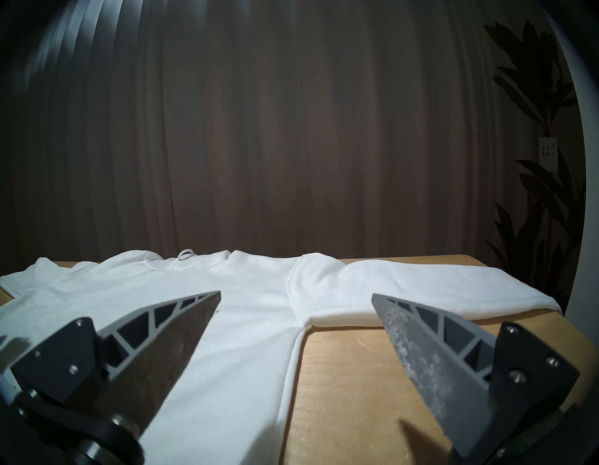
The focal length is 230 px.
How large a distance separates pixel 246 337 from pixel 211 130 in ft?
3.42

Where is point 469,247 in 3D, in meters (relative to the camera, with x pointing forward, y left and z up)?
(0.977, -0.809, -0.078)

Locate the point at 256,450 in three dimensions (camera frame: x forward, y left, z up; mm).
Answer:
(125, 26, -144)

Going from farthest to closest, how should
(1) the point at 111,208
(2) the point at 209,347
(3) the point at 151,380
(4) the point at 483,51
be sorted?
(1) the point at 111,208 > (4) the point at 483,51 > (2) the point at 209,347 > (3) the point at 151,380

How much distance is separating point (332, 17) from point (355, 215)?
0.90 m

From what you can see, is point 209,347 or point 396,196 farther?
point 396,196

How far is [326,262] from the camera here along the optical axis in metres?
0.41

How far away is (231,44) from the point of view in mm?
952

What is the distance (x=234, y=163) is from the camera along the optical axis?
1.04 meters

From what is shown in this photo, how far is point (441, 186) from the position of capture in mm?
941

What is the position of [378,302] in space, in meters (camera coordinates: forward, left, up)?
(0.106, -0.039, -0.034)

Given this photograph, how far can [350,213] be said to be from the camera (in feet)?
3.40

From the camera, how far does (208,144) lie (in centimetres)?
104.6

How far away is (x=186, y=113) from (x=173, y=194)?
39.9cm

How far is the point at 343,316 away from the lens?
0.825 ft

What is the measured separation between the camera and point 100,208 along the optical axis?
1.15 meters

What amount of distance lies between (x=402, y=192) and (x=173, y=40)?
135.2 centimetres

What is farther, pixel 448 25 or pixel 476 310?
pixel 448 25

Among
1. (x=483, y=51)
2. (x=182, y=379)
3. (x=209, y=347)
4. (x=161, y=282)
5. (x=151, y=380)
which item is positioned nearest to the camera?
(x=151, y=380)

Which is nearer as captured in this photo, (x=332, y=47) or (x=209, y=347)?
(x=209, y=347)

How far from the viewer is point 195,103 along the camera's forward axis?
102.0 centimetres

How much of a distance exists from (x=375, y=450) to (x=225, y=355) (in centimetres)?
15.5

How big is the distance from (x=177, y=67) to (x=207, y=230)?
2.732ft
